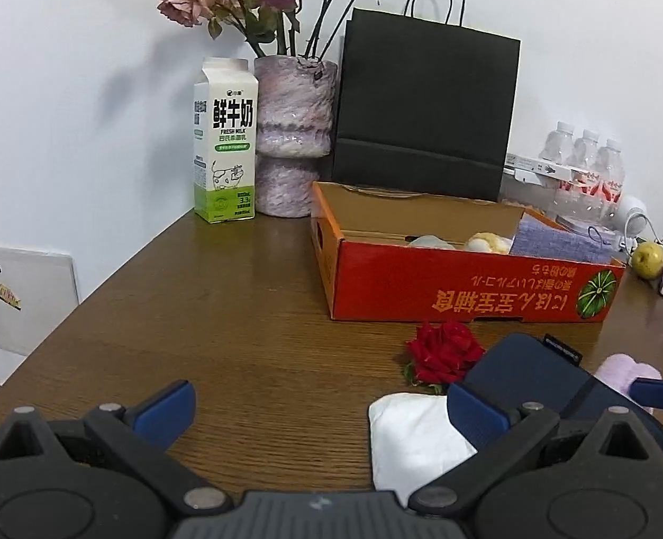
Depth estimate for the surface at (x=516, y=32), please.
Around 551 millimetres

What's the distance between the surface at (x=568, y=65) and the surface at (x=209, y=393)?
Around 764 millimetres

Which is the more distant of the surface at (x=402, y=417) and the surface at (x=210, y=343)?
The surface at (x=210, y=343)

